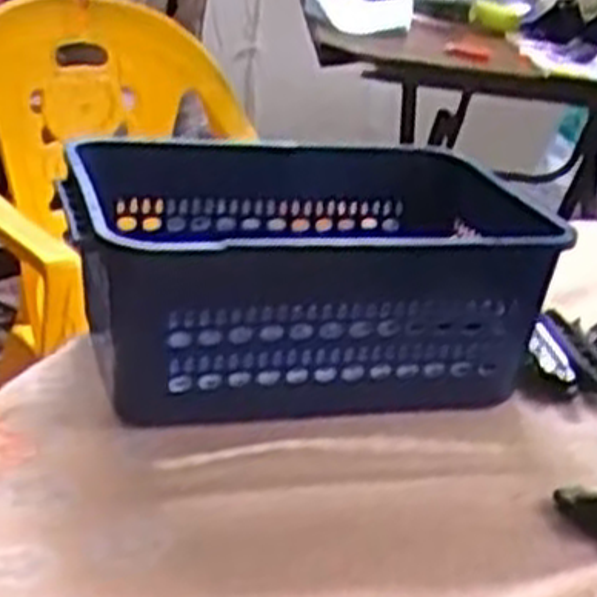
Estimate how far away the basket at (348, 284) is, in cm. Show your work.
Endpoints: (66, 220), (576, 236)
Real size ~ 28.8 cm
Size in pixels = sqrt((576 - 66)**2 + (236 - 220)**2) = 510 px
Focal length ~ 1170 px
Depth = focal length * real size / size in pixels = 1170 * 28.8 / 510 = 66.1 cm
